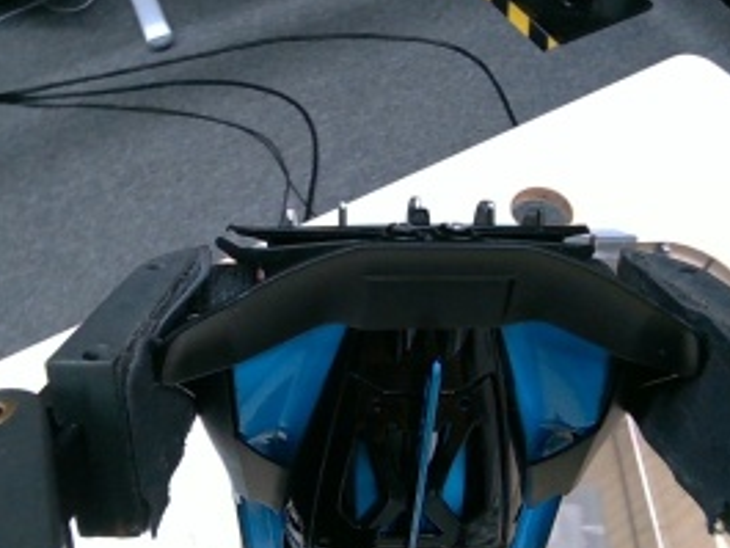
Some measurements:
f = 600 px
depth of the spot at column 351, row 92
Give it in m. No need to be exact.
It's about 1.44 m away.
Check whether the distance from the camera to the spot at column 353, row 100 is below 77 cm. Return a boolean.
false
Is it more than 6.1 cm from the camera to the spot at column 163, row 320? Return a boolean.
true
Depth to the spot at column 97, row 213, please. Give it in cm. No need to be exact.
128 cm or so.
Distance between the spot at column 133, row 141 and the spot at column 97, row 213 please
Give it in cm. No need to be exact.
It comes to 21 cm.
